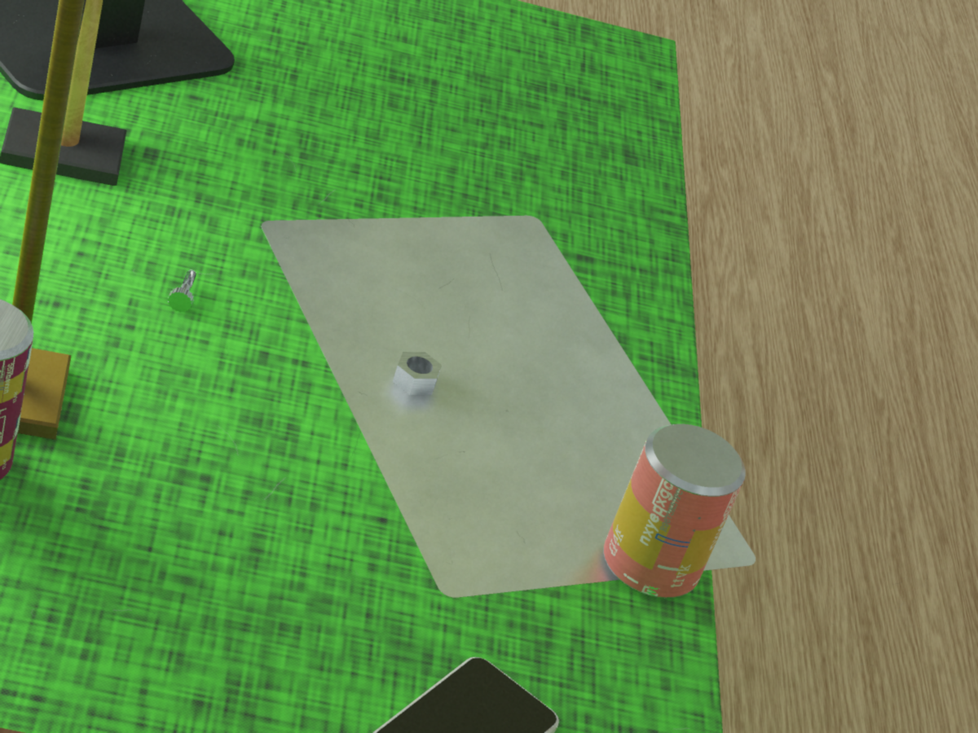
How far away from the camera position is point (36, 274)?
4.706ft

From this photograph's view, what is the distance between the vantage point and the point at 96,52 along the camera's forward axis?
73.60 inches

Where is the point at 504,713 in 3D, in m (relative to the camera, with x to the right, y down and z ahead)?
(0.010, 0.228, 1.381)

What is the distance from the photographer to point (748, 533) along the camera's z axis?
8.680ft

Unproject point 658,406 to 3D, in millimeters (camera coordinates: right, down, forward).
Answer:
(137, 32, 1697)

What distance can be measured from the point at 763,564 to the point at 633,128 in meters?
0.771

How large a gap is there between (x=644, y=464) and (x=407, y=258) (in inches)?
14.87

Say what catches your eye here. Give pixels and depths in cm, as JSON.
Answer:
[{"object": "nut", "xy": [416, 373], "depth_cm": 162.0}, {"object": "can", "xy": [673, 510], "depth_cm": 146.3}]

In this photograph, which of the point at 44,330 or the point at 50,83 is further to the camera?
the point at 44,330

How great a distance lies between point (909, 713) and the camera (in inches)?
97.10

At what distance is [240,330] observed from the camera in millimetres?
1633

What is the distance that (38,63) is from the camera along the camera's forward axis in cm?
183.2

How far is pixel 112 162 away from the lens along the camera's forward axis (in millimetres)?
1736

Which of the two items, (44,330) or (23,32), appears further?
(23,32)

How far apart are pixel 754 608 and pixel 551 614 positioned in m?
1.102

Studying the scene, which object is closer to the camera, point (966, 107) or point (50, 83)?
point (50, 83)

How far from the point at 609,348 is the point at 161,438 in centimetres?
41.1

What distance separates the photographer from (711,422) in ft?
9.202
